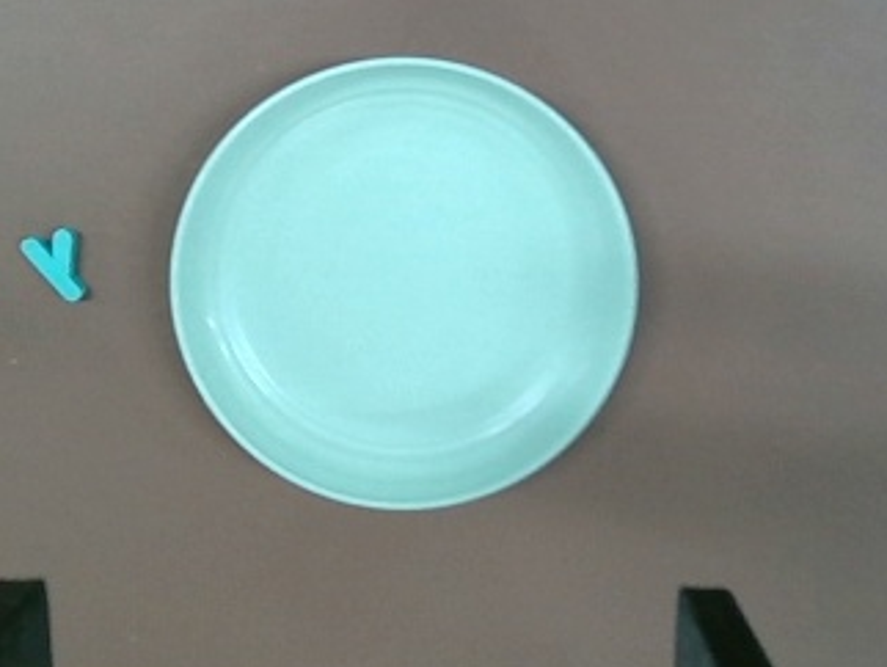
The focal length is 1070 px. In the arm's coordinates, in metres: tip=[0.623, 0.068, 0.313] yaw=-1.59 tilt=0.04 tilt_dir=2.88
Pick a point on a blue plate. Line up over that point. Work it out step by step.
Blue plate: at (409, 257)
Spot straight below the gripper: (417, 249)
Error right in the image ≈ -0.004 m
Error up in the image ≈ -0.003 m
Image right, in the arm's axes = (cos(yaw), sin(yaw)) = (cos(-1.59), sin(-1.59)) = (-0.019, -1.000)
Image up, in the arm's axes = (-sin(yaw), cos(yaw)) = (1.000, -0.019)
Move = error right · image right + error up · image up = -0.004 · (-0.019, -1.000) + (-0.003) · (1.000, -0.019) = (-0.003, 0.004) m
New position = tip + move = (0.623, 0.068) + (-0.003, 0.004) = (0.620, 0.072) m
Distance to move = √((-0.003)² + 0.004²) = 0.005 m
Lined up before the move (within 0.02 m)? 0.005 < 0.02, so yes
